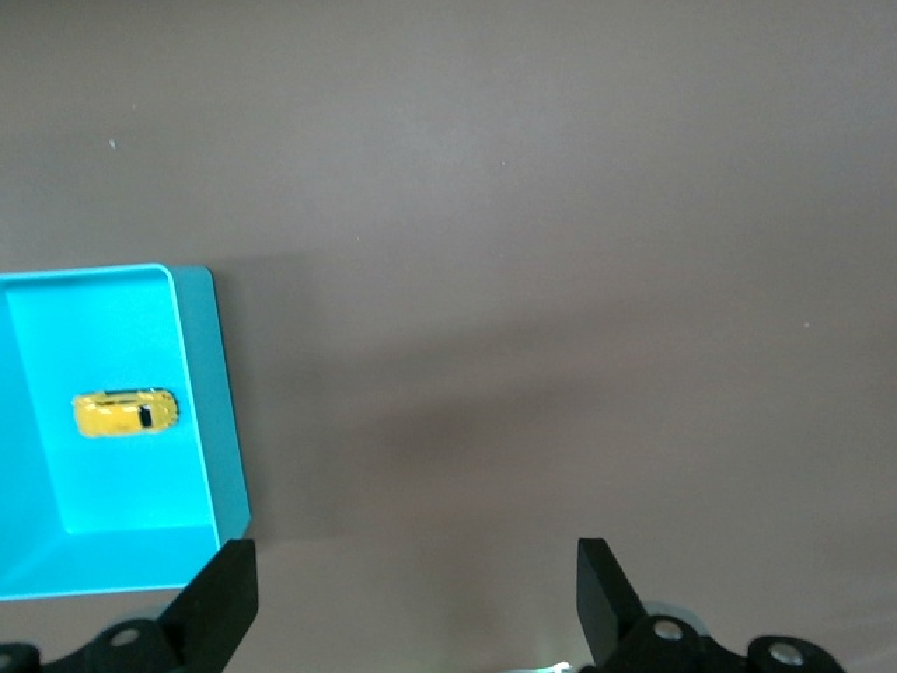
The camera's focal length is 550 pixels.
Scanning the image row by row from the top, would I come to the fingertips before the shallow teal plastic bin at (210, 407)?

no

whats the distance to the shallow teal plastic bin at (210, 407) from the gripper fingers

38.2 centimetres

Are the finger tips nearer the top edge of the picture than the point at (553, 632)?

yes

